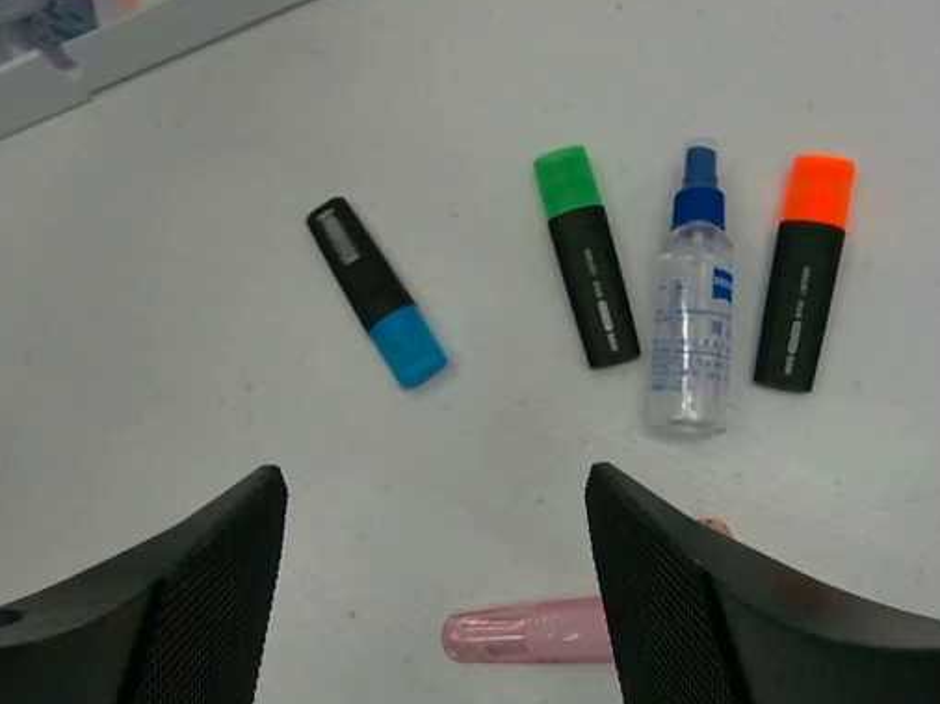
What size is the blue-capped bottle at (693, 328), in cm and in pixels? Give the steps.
Actual size ≈ 13.0 cm
Endpoints: (684, 433), (710, 144)
Apparent size = √((710 - 684)² + (433 - 144)²) = 290 px
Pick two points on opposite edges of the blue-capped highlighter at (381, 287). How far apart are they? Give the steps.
Actual size ≈ 2.5 cm
Endpoints: (354, 305), (398, 278)
Apparent size = √((398 - 354)² + (305 - 278)²) = 52 px
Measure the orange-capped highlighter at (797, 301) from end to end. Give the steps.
Actual size ≈ 10.5 cm
Endpoints: (780, 388), (827, 157)
Apparent size = √((827 - 780)² + (388 - 157)²) = 236 px
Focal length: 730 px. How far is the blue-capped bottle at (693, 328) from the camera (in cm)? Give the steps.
Distance from the camera = focal length × actual size / apparent size = 730 × 13.0 / 290 = 32.7 cm
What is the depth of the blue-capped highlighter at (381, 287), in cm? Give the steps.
Distance from the camera = focal length × actual size / apparent size = 730 × 2.5 / 52 = 35.1 cm
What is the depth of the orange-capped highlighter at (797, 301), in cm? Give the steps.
Distance from the camera = focal length × actual size / apparent size = 730 × 10.5 / 236 = 32.5 cm
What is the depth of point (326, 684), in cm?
33.1
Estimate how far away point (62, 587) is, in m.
0.09
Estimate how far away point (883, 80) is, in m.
0.34
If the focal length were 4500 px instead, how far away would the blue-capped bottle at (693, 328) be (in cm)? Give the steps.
Distance from the camera = focal length × actual size / apparent size = 4500 × 13.0 / 290 = 201.7 cm
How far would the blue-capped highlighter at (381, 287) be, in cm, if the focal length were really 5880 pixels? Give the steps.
Distance from the camera = focal length × actual size / apparent size = 5880 × 2.5 / 52 = 282.7 cm
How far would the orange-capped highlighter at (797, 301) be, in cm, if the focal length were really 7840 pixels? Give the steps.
Distance from the camera = focal length × actual size / apparent size = 7840 × 10.5 / 236 = 348.8 cm
